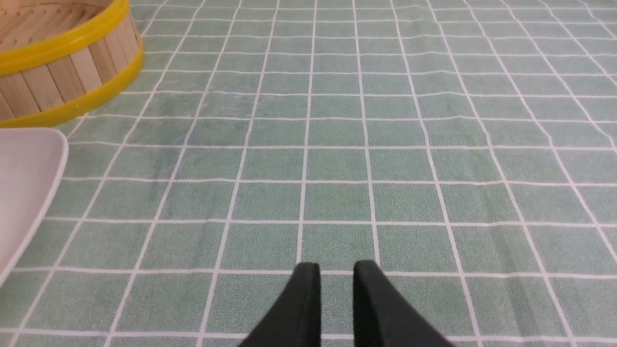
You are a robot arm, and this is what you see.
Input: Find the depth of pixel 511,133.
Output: Roughly 35.3 cm.
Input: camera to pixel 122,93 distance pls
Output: Approximately 40.7 cm.
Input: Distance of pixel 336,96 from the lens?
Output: It's roughly 39.9 cm from the lens.
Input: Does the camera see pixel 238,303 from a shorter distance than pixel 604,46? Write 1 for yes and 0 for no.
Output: 1
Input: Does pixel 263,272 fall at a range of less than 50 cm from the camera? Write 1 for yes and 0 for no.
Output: 1
